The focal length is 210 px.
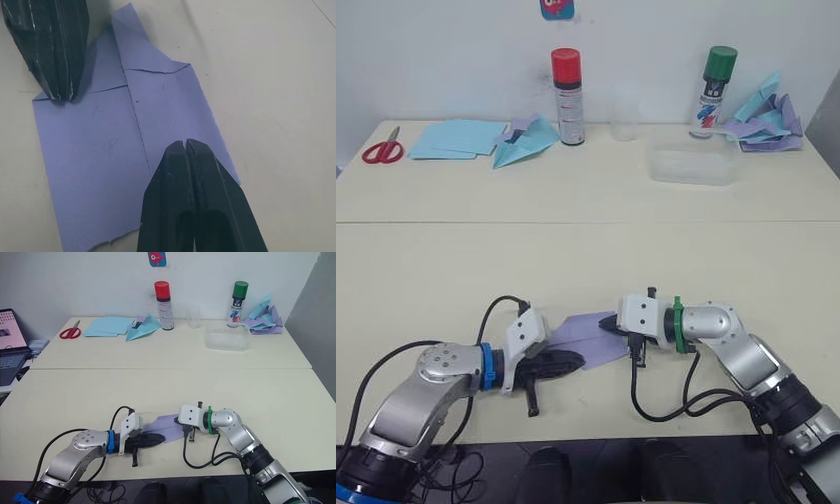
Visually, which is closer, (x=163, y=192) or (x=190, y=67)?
(x=163, y=192)

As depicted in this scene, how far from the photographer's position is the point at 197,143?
0.275 feet

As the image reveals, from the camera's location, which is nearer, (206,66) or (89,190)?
(89,190)

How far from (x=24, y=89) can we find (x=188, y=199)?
0.340 feet

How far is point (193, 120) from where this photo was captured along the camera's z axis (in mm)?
116

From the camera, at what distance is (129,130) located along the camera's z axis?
10.9 centimetres

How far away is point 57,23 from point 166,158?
7.8 cm

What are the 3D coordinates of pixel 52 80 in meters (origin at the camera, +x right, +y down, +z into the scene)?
(-0.056, -0.021, 0.098)

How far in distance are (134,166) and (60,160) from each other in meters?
0.035

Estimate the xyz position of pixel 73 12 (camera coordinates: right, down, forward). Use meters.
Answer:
(-0.045, -0.053, 0.097)

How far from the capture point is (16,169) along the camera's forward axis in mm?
93

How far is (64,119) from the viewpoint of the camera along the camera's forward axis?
104mm

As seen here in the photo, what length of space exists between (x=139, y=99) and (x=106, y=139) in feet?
0.096

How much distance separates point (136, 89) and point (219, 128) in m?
0.053

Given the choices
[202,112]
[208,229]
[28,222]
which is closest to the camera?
[208,229]

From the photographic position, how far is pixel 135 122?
111 mm

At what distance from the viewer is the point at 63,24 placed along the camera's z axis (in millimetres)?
93

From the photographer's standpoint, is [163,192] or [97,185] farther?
[97,185]

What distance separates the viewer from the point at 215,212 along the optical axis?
0.191 feet

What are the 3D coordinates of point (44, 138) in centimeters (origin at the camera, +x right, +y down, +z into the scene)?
(-6.0, 0.7, 9.9)

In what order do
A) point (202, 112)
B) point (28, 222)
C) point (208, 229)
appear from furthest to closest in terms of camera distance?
point (202, 112) → point (28, 222) → point (208, 229)

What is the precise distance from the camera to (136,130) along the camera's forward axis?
0.359ft

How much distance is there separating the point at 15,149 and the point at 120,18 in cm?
10.5
